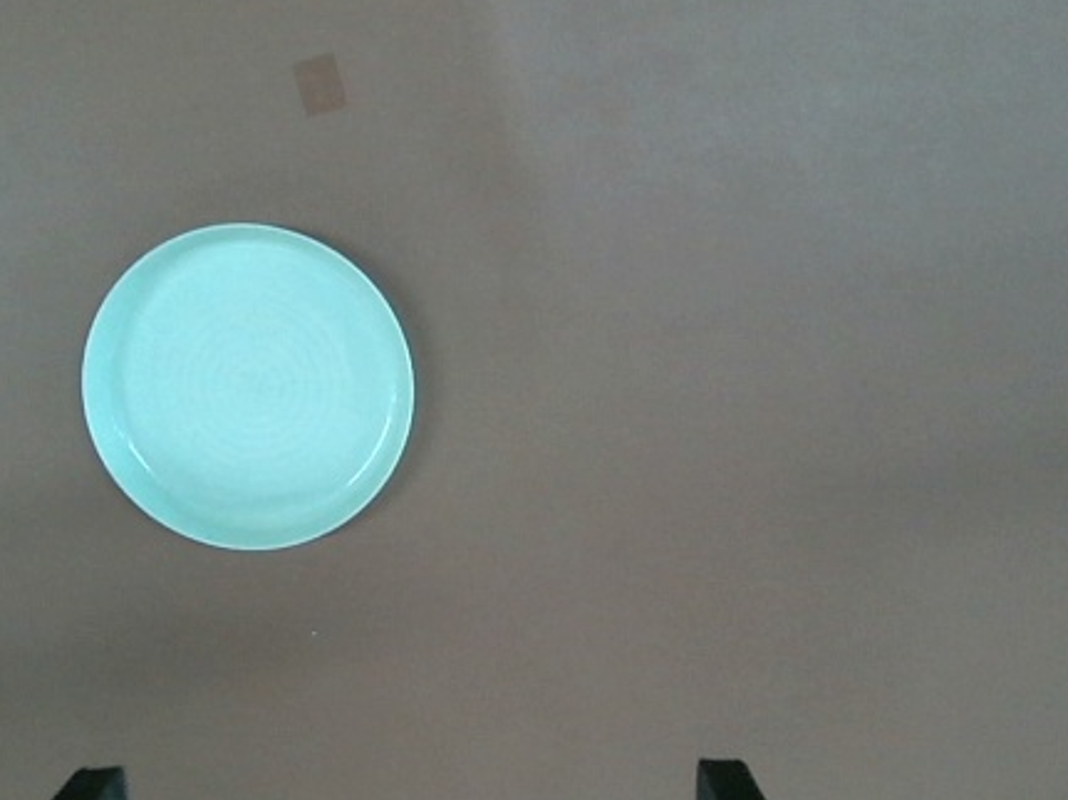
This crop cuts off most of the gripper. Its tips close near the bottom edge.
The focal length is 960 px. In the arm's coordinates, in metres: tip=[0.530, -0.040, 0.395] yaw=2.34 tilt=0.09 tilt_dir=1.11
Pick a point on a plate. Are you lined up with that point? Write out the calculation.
Plate: pixel (249, 382)
Spot straight below the gripper: (440, 408)
Error right in the image ≈ -0.110 m
Error up in the image ≈ 0.017 m
Image right, in the arm's axes = (cos(yaw), sin(yaw)) = (cos(2.34), sin(2.34)) = (-0.696, 0.718)
Image up, in the arm's axes = (-sin(yaw), cos(yaw)) = (-0.718, -0.696)
Move = error right · image right + error up · image up = -0.110 · (-0.696, 0.718) + 0.017 · (-0.718, -0.696) = (0.064, -0.091) m
Goal = tip + move = (0.530, -0.040) + (0.064, -0.091) = (0.594, -0.131) m
Length of the move = √(0.064² + (-0.091)²) = 0.111 m
Lined up (within 0.02 m)? 0.111 ≥ 0.02, so no
